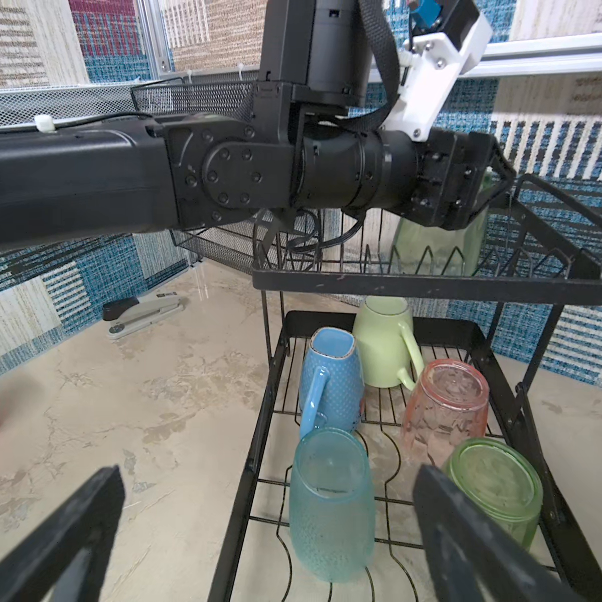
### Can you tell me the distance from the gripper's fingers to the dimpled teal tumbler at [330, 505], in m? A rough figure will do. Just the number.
0.19

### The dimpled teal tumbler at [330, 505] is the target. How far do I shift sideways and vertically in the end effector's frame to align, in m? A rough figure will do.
right by 0.05 / down by 0.15

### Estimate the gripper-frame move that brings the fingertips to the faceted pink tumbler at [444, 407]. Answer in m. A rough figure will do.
right by 0.18 / down by 0.15 / forward by 0.20

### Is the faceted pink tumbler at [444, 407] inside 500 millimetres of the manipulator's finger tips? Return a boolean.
true

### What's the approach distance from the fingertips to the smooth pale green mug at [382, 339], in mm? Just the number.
312

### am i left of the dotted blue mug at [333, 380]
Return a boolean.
true

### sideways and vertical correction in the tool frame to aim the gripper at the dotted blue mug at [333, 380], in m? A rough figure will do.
right by 0.07 / down by 0.16

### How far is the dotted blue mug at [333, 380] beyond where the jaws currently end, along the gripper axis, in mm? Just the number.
238

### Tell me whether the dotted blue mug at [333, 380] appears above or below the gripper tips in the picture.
above

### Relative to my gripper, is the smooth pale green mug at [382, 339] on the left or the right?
right

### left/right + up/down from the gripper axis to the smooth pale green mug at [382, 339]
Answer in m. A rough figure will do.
right by 0.15 / down by 0.15

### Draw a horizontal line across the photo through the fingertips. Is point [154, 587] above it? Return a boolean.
false

